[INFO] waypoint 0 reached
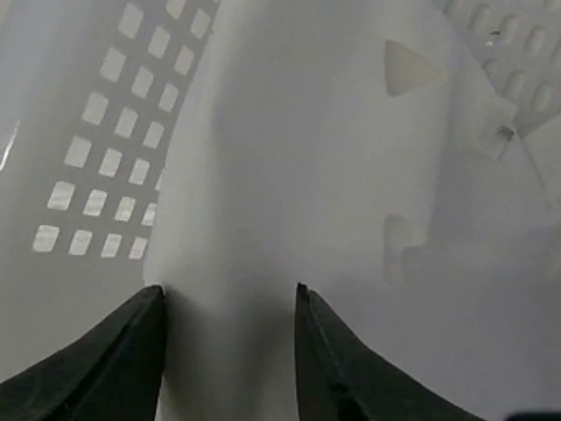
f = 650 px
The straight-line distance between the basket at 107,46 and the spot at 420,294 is 13.6 cm.
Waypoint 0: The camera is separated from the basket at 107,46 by 22.7 cm.
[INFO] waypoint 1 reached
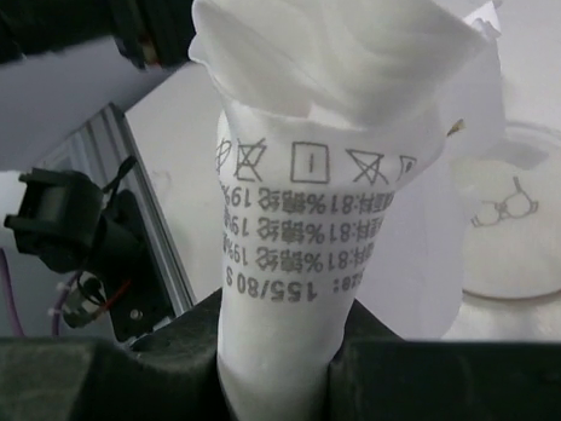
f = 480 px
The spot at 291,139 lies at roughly 6.3 cm from the camera.
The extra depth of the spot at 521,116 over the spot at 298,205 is 36.2 cm.
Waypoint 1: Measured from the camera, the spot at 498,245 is 38.2 cm away.
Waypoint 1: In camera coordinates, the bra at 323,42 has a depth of 6.4 cm.
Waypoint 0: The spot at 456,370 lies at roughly 20.8 cm from the camera.
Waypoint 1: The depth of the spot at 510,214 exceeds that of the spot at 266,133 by 32.6 cm.
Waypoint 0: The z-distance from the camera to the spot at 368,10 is 18.6 cm.
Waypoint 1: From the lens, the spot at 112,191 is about 64.6 cm away.
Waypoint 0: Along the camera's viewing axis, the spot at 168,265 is 13.8 cm out.
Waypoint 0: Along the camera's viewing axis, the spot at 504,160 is 21.3 cm out.
